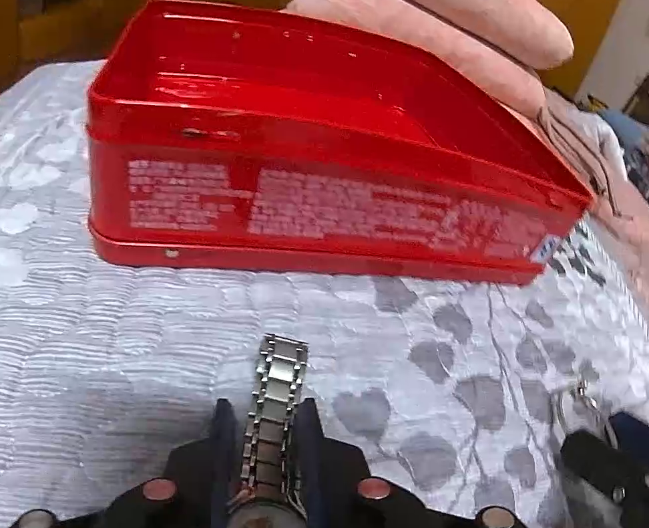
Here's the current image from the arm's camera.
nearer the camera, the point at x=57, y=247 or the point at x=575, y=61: point at x=57, y=247
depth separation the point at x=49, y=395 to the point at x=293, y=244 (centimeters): 6.0
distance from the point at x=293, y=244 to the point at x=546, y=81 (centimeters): 363.2
